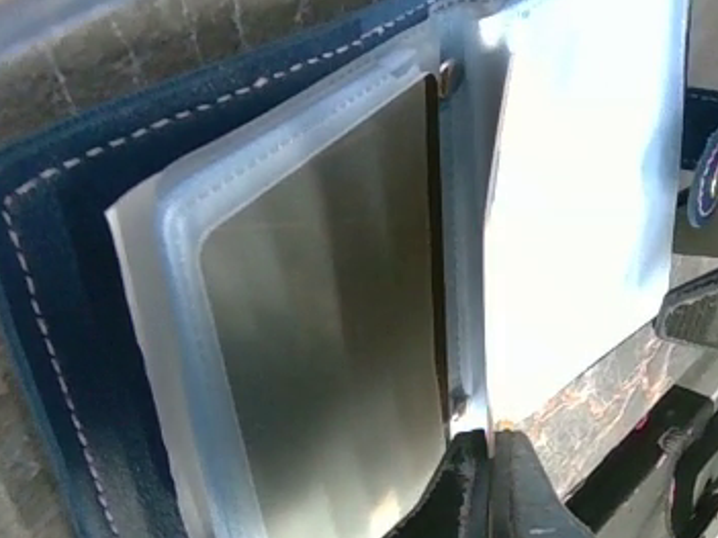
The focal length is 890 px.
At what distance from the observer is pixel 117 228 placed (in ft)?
0.370

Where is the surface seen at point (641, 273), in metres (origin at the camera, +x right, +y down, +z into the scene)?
(0.066, 0.001, 0.200)

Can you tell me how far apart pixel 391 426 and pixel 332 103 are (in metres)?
0.060

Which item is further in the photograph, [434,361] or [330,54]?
[434,361]

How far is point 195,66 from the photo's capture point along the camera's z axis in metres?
0.123

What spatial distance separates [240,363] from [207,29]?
44 millimetres

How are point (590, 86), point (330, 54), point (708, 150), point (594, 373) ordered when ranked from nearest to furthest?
point (330, 54) < point (590, 86) < point (708, 150) < point (594, 373)

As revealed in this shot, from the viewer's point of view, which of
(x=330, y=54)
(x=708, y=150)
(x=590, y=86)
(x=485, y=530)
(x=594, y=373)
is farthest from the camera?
(x=594, y=373)

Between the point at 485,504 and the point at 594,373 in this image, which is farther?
the point at 594,373

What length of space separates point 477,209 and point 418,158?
17mm

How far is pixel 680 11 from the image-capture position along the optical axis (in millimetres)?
175

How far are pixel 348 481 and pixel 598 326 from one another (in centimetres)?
7.4

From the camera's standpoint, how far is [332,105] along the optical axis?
0.127 metres

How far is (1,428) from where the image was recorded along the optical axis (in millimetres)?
122

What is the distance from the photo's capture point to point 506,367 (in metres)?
0.176

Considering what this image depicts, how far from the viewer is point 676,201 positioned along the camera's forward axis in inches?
8.36

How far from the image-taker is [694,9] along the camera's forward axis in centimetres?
20.5

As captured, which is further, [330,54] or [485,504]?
[330,54]

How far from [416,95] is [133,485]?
0.234 ft

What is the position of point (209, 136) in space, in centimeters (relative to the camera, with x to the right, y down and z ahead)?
(-1.9, -1.7, 12.2)

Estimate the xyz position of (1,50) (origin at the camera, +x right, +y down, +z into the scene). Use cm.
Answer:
(-3.8, -2.4, 10.6)

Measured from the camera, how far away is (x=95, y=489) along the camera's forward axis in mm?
130

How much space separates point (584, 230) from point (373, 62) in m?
0.065
